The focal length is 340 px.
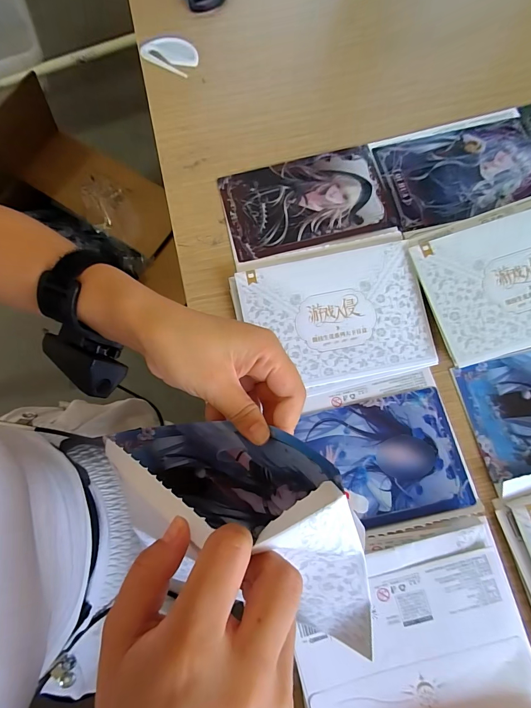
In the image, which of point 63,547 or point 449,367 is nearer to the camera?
point 63,547

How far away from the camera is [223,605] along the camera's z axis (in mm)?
117

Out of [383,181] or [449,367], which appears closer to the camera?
[449,367]

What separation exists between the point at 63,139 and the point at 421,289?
1.150 metres

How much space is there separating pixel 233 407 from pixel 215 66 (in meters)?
0.455

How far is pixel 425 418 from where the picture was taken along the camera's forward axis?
32.7 cm

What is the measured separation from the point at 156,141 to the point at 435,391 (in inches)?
16.25

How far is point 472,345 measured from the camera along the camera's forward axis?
333 millimetres

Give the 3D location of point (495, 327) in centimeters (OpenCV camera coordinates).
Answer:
(21.2, -2.2, 33.7)

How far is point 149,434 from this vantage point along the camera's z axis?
0.218 meters

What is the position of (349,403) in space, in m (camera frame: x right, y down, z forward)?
(0.079, 0.050, 0.329)

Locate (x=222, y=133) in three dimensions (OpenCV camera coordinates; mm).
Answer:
(-52, -250, 423)

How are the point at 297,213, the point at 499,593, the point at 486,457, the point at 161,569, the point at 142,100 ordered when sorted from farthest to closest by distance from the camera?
the point at 142,100 > the point at 297,213 > the point at 486,457 > the point at 499,593 > the point at 161,569

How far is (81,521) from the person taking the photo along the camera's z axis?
0.987 feet

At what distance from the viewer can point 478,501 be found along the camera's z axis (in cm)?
30.5

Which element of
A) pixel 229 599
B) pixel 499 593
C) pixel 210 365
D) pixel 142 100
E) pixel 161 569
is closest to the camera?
pixel 229 599

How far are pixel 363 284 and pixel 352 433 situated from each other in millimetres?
146

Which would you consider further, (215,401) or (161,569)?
(215,401)

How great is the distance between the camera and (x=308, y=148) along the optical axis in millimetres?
421

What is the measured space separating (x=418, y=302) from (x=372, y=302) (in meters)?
0.046

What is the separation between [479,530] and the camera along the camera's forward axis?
0.922 ft

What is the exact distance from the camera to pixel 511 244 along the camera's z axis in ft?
1.176

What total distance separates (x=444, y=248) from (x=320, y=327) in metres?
0.144
